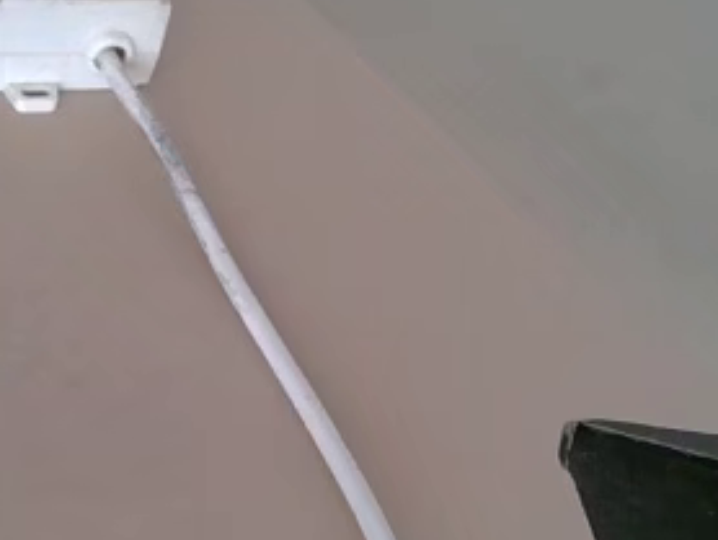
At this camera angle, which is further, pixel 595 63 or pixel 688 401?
pixel 595 63

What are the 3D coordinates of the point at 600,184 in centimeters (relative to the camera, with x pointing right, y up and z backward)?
(9.5, 3.4, -44.0)

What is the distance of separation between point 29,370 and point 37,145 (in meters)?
0.087

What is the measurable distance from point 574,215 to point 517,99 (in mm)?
63

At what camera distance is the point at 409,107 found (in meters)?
0.419

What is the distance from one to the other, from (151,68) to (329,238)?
0.270 feet

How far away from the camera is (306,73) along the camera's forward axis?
0.403 meters

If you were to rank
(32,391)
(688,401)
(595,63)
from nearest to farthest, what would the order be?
(32,391) → (688,401) → (595,63)

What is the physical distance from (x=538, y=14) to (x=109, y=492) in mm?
335

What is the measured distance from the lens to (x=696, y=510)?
86mm

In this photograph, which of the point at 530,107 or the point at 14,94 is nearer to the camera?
the point at 14,94

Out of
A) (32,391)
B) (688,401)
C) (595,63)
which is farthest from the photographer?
(595,63)

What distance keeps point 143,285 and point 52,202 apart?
39 millimetres

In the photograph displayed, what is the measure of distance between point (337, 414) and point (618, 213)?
18.1 cm

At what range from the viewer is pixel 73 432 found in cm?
25.9

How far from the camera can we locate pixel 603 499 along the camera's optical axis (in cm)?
10.2

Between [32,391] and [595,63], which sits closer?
[32,391]

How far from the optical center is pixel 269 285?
1.058 feet

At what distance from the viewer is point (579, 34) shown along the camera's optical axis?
50.3 centimetres

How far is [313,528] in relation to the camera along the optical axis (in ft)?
0.897

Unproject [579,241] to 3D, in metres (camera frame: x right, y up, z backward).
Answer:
(0.082, 0.010, -0.411)

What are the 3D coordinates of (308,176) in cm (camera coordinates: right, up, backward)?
(-1.9, 3.2, -36.5)

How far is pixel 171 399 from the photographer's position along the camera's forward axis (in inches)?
11.01
